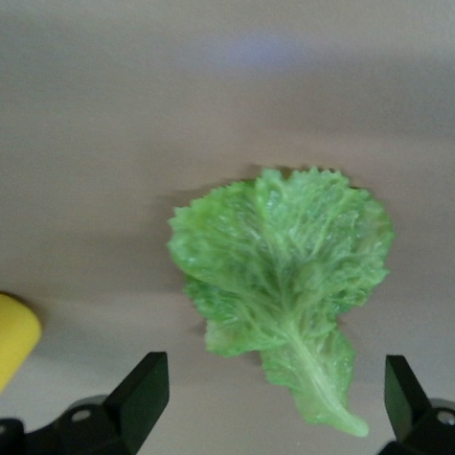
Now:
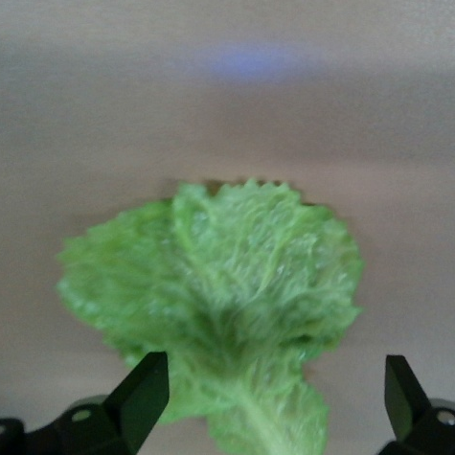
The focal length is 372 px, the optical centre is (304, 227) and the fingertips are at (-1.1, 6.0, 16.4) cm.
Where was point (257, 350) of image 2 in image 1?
[311, 298]
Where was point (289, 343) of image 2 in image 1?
[330, 297]
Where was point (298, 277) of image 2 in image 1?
[343, 244]
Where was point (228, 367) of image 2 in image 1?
[285, 312]
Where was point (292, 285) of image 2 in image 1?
[338, 250]
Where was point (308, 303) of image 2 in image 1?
[350, 264]
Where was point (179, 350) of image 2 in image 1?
[248, 296]
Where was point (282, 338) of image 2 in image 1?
[329, 291]
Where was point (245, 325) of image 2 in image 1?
[302, 279]
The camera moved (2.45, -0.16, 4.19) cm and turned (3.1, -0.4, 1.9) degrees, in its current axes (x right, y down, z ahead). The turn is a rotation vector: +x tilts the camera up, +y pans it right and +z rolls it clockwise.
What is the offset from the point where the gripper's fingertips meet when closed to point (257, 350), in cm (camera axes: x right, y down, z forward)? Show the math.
Same point in image 1: (311, 298)
Lens distortion: small
Corrected for the turn = (311, 298) rotated by (-3.1, 0.4, -1.9) degrees = (316, 319)
Disparity in x = 316 − 257 = 59 px
Pixels from centre = 316 − 304 = 12 px
Depth = (focal length × move right − pixels from centre × move ahead) / disparity = (372 × 2.45 − 12 × 4.19) / 59 = (911.4 − 50.28) / 59 = 861.12 / 59 = 14.6 cm
Right of the camera = (x − centre x) × depth / focal length = (257 − 304) × 14.6 / 372 = -1.8 cm
Down from the camera = (y − centre y) × depth / focal length = (350 − 227) × 14.6 / 372 = 4.8 cm
From the fingertips = (right, down, depth) − fingertips = (-1.8, 4.8, 14.6) − (-1.1, 6.0, 16.4) = (-0.7, -1.2, -1.8) cm
Is that point where the fingertips would close? maybe
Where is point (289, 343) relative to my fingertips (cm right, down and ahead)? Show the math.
Same point in image 1: (330, 297)
Lens distortion: small
Corrected for the turn = (330, 297) rotated by (-3.1, 0.4, -1.9) degrees = (336, 317)
Disparity in x = 336 − 289 = 47 px
Pixels from centre = 336 − 304 = 32 px
Depth = (focal length × move right − pixels from centre × move ahead) / disparity = (372 × 2.45 − 32 × 4.19) / 47 = (911.4 − 134.08) / 47 = 777.32 / 47 = 16.5 cm
Right of the camera = (x − centre x) × depth / focal length = (289 − 304) × 16.5 / 372 = -0.7 cm
Down from the camera = (y − centre y) × depth / focal length = (343 − 227) × 16.5 / 372 = 5.1 cm
From the fingertips = (right, down, depth) − fingertips = (-0.7, 5.1, 16.5) − (-1.1, 6.0, 16.4) = (0.4, -0.9, 0.1) cm
Is that point where the fingertips would close? yes
